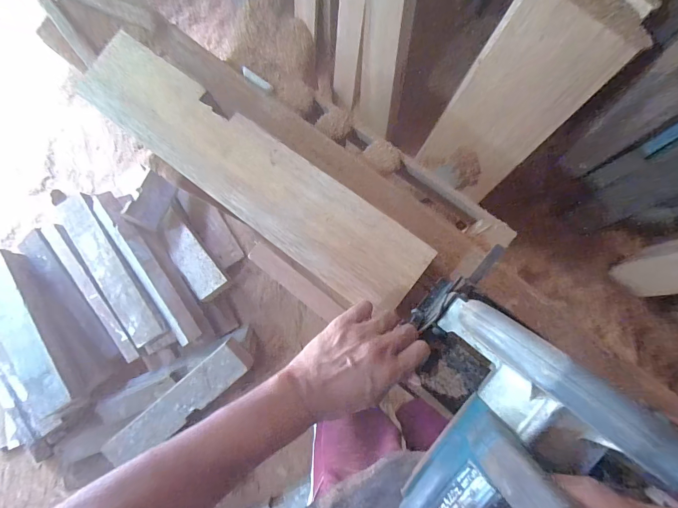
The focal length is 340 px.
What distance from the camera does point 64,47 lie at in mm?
587

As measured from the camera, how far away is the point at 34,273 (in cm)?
110.5

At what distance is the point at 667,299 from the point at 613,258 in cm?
19.5

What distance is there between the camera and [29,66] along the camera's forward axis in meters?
1.458

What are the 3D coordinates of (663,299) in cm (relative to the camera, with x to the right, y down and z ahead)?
(95.4, 13.3, 100.9)

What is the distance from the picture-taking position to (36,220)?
4.655 feet

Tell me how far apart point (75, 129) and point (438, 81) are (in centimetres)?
135.6

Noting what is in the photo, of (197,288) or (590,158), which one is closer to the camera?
(590,158)

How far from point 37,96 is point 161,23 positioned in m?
1.332

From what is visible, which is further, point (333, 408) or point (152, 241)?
point (152, 241)

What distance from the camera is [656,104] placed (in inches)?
28.05

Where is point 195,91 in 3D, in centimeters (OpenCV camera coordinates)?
(-19.5, -22.1, 46.6)

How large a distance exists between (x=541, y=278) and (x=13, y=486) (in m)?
1.947

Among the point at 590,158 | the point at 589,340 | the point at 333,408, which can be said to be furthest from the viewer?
the point at 589,340

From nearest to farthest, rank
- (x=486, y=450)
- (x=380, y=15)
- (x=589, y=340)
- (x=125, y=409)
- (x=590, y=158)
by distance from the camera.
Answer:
(x=486, y=450) < (x=380, y=15) < (x=590, y=158) < (x=589, y=340) < (x=125, y=409)

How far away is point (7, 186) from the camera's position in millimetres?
1366

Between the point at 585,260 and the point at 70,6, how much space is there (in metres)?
1.369

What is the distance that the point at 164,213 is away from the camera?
112.8 cm

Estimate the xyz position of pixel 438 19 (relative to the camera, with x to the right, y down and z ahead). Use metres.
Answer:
(0.256, -0.605, 0.886)

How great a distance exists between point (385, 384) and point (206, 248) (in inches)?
39.44

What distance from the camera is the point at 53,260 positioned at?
1155 mm

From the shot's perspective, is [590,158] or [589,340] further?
[589,340]

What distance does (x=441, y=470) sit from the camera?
310 millimetres
